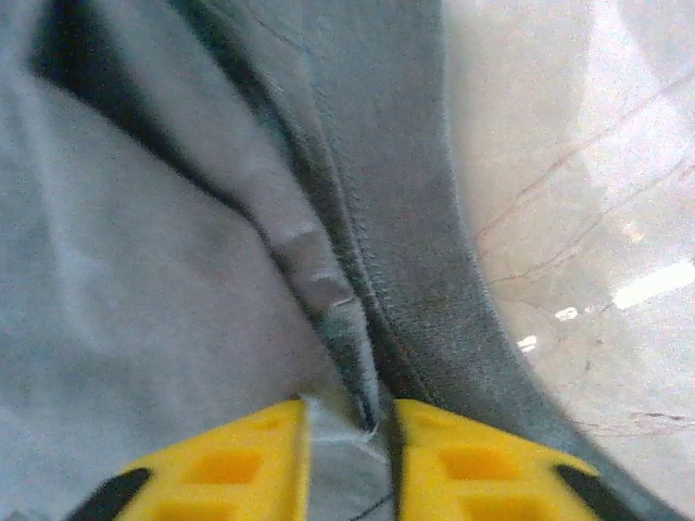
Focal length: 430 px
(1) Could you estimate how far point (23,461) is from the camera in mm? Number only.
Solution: 142
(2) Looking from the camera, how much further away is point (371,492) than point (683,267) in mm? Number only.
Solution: 33
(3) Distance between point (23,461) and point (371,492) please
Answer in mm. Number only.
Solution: 118
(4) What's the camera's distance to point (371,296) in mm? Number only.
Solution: 98
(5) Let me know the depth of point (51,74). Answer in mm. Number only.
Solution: 91
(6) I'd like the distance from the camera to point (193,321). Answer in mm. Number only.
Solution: 101
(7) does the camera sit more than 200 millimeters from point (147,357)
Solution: No.
